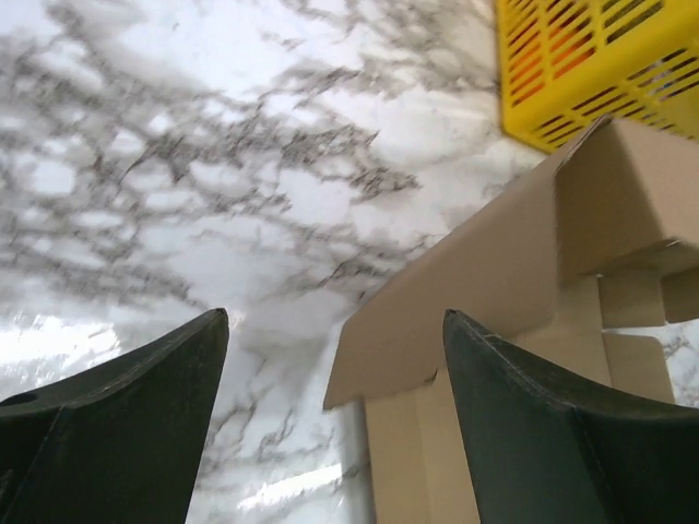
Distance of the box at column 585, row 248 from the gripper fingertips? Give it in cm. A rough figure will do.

The distance separating the box from the fingertips is 13 centimetres.

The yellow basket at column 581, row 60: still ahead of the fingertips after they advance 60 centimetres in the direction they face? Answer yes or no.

no

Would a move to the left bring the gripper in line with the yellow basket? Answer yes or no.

no

